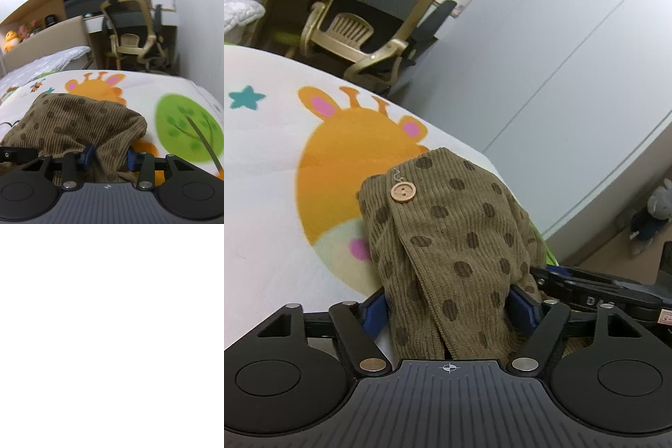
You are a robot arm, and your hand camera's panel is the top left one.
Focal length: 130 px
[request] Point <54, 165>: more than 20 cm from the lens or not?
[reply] no
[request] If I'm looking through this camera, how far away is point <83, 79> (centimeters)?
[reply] roughly 36.0 cm
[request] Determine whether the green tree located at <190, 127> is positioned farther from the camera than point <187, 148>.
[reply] yes
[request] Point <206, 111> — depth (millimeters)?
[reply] roughly 202 mm
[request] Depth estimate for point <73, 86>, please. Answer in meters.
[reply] roughly 0.348 m
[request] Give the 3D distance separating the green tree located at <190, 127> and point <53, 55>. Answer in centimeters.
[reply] roughly 130.6 cm
